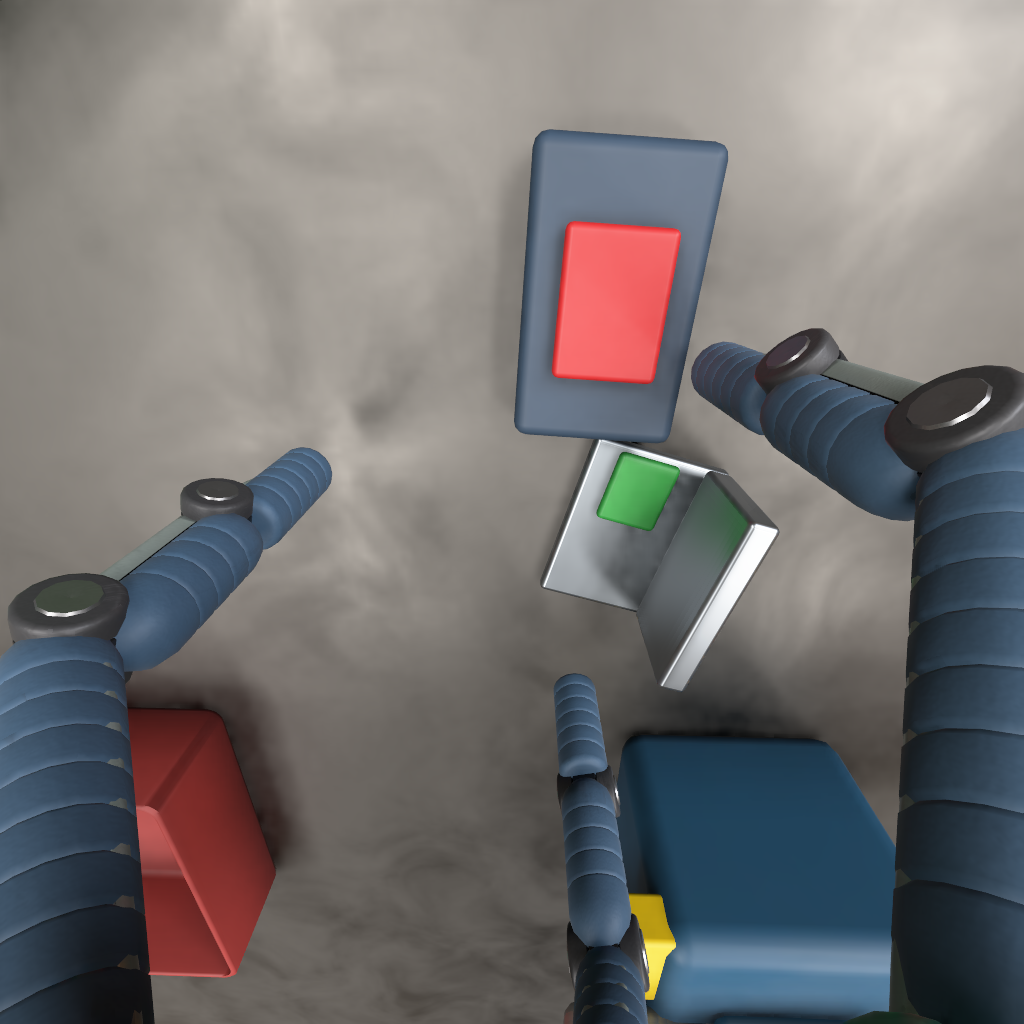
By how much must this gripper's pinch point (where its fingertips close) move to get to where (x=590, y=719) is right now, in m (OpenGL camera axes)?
(0.021, -0.067, -0.008)

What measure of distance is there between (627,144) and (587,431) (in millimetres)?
74

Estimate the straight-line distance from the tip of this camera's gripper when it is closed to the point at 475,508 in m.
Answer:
0.033

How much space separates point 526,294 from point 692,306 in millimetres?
47

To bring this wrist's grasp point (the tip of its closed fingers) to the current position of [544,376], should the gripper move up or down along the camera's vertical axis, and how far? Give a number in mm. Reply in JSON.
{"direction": "up", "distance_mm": 45}

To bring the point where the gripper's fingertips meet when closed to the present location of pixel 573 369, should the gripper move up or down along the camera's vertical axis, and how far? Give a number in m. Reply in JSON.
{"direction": "up", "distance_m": 0.045}

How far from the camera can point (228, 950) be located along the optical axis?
0.253m

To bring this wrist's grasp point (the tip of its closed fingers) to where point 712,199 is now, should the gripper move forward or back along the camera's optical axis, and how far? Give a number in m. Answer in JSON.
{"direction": "back", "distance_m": 0.035}

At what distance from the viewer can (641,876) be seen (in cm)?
19.6

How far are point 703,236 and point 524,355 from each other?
0.184 ft

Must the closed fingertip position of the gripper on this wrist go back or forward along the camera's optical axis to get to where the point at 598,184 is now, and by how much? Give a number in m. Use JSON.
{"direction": "back", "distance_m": 0.037}

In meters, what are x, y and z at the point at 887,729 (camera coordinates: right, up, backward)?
(0.176, -0.102, -0.240)

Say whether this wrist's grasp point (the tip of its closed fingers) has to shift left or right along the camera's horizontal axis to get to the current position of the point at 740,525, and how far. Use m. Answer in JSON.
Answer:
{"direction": "right", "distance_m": 0.060}

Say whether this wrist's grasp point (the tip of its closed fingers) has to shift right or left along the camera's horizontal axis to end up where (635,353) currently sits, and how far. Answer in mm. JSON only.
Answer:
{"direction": "right", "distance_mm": 29}

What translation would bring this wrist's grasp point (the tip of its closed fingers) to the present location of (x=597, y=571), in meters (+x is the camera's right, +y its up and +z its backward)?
(0.027, -0.018, -0.030)

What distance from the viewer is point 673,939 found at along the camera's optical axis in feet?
0.555

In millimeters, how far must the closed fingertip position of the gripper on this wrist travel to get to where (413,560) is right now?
61

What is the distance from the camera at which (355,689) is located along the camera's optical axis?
0.778 ft

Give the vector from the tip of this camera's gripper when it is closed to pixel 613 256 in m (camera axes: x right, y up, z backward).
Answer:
(0.020, 0.071, 0.034)

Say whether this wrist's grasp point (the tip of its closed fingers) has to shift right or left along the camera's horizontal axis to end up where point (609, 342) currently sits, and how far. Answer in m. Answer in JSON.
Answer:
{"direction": "right", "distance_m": 0.021}
